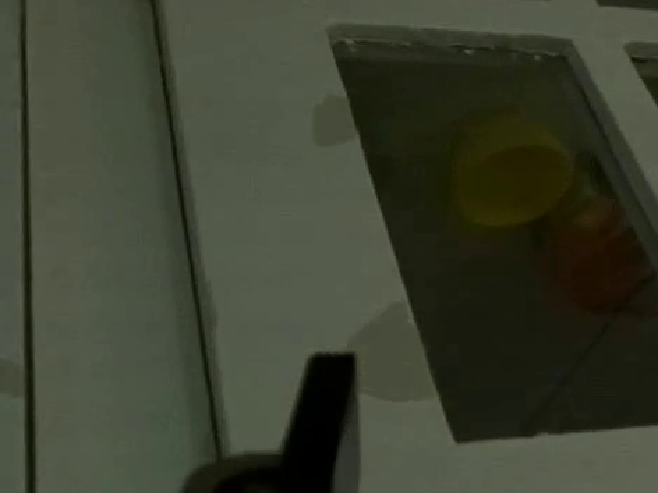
1. Point [11, 71] — depth? Roughly is fine.
332 mm
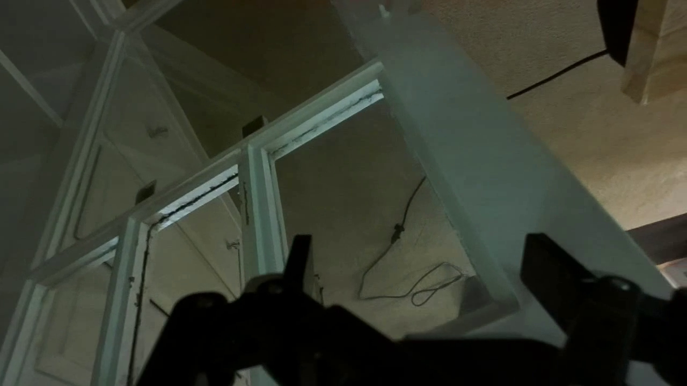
2. Point [86, 146] — depth? Roughly is fine.
580 mm
